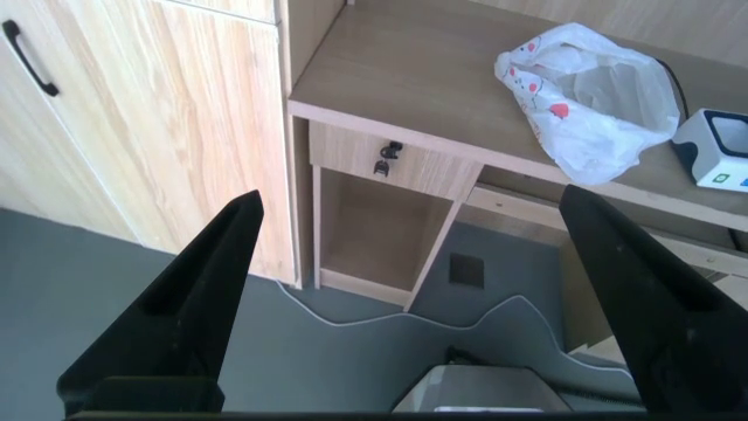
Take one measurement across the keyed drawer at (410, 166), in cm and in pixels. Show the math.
True size ≈ 28.3 cm
Opposite edges: (310, 142), (472, 182)
Apparent size = √((472 - 310)² + (182 - 142)²) = 167 px
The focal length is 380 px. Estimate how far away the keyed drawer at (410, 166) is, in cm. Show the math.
Depth = focal length · true size / apparent size = 380 · 28.3 / 167 = 64.4 cm
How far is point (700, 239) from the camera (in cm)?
67.4
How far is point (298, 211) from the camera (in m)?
0.804
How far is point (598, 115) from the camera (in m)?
0.506
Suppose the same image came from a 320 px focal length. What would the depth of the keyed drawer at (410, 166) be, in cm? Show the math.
Depth = focal length · true size / apparent size = 320 · 28.3 / 167 = 54.2 cm
